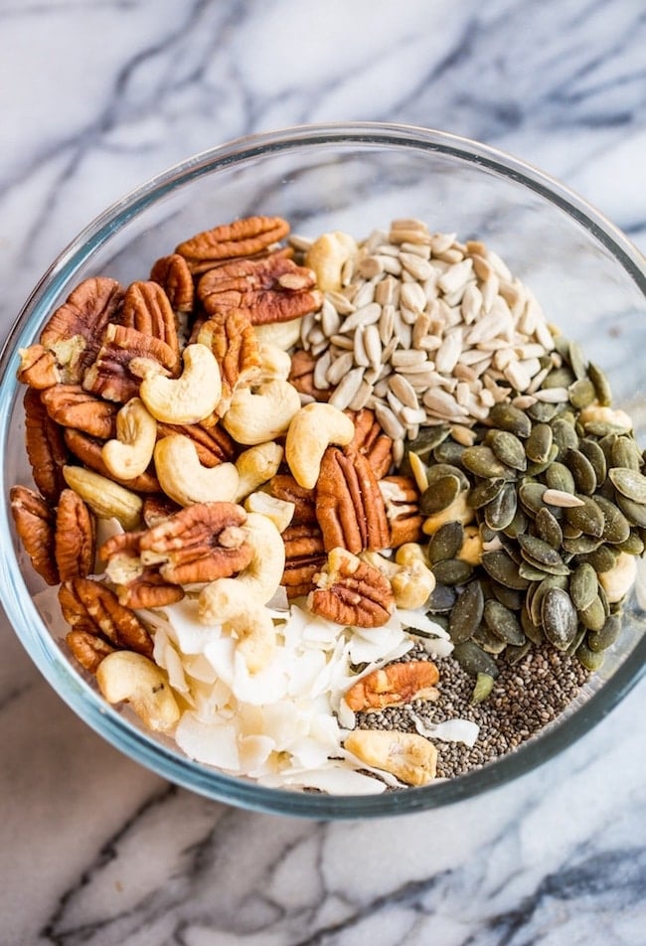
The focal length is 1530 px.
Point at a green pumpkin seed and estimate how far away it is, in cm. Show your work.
Location: (559, 618)
Endpoints: (555, 588), (563, 650)
Size in the image = sqrt((563 - 555)^2 + (650 - 588)^2) = 63 px
Actual size ≈ 1.6 cm
Distance = focal length * actual size / size in the image = 1530 * 1.6 / 63 = 38.9 cm
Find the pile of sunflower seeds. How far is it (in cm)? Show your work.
Location: (426, 331)
Endpoints: (303, 321), (552, 341)
Size in the image = sqrt((552 - 303)^2 + (341 - 321)^2) = 250 px
Actual size ≈ 6.9 cm
Distance = focal length * actual size / size in the image = 1530 * 6.9 / 250 = 42.2 cm
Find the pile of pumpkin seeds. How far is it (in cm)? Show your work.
Location: (537, 522)
Endpoints: (489, 686), (575, 346)
Size in the image = sqrt((575 - 489)^2 + (686 - 346)^2) = 351 px
Actual size ≈ 9.5 cm
Distance = focal length * actual size / size in the image = 1530 * 9.5 / 351 = 41.4 cm
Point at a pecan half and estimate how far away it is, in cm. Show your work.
Location: (260, 289)
Endpoints: (198, 286), (320, 293)
Size in the image = sqrt((320 - 198)^2 + (293 - 286)^2) = 122 px
Actual size ≈ 3.4 cm
Distance = focal length * actual size / size in the image = 1530 * 3.4 / 122 = 42.6 cm
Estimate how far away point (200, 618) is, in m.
0.382
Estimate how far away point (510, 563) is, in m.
0.411
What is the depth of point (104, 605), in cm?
38.9
